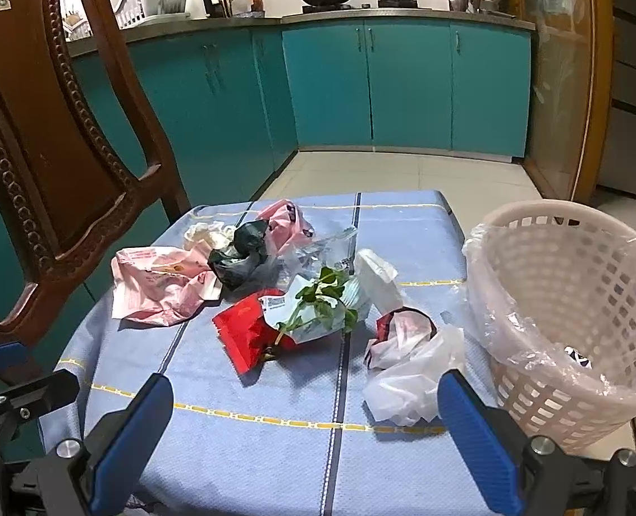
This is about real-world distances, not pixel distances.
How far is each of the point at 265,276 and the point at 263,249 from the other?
3.4cm

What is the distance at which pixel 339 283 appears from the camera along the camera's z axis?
254mm

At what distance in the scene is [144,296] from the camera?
0.343 metres

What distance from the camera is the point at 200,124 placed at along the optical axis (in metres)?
1.034

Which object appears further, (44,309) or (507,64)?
(507,64)

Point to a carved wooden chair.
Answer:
(9,101)

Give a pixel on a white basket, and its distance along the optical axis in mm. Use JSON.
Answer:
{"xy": [588, 314], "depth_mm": 350}

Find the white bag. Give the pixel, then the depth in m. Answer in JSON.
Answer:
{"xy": [413, 365], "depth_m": 0.211}

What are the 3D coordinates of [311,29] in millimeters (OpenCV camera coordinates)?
(-27, -1189, 1508)

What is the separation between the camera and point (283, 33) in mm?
1542

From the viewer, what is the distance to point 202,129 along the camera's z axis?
3.444 ft

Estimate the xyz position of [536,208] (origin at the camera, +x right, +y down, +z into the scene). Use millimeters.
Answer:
(264, -64, 356)

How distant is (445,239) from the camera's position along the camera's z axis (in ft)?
1.255

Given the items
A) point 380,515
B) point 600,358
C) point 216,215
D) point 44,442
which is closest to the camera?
point 380,515

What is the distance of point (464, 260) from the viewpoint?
1.159 feet

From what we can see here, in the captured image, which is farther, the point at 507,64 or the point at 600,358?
the point at 507,64

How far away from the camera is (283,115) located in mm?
1710

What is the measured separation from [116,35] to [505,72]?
1802 millimetres

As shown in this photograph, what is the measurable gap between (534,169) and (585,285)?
1556 millimetres

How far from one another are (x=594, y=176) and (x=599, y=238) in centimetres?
112.9
